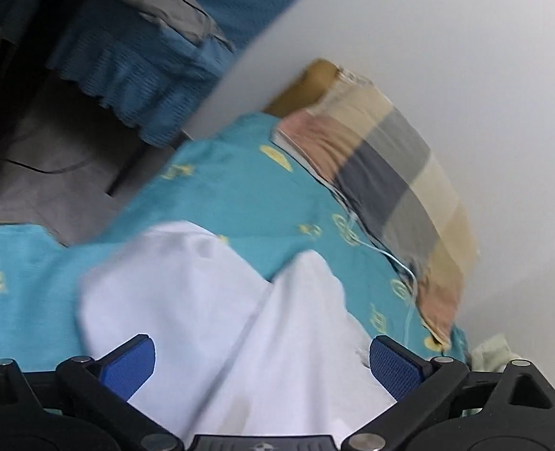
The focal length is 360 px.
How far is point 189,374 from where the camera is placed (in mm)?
199

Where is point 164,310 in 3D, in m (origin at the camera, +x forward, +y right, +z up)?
(0.211, -0.071, -0.053)

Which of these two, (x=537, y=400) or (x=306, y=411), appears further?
(x=306, y=411)

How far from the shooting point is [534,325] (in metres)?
1.023

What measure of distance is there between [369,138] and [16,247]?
76.6 centimetres

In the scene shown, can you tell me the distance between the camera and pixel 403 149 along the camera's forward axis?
2.835 ft

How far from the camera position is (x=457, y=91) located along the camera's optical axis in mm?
962

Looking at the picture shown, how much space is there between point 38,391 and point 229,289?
0.186m

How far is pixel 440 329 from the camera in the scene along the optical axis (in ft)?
2.738

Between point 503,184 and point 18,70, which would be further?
point 503,184

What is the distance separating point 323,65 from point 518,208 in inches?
33.45

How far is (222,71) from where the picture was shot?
0.688 meters

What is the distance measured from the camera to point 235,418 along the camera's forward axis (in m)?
0.186

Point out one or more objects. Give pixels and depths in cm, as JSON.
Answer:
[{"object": "teal bedsheet", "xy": [242, 189], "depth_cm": 45.8}, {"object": "white garment", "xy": [213, 304], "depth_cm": 23.5}, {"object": "blue chair", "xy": [146, 27], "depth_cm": 57.7}]

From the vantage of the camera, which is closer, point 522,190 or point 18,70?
point 18,70

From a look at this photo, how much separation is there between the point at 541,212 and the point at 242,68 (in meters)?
1.184

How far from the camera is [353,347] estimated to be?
16.01 inches

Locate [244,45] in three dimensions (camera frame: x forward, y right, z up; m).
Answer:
(0.982, -0.095, 0.551)
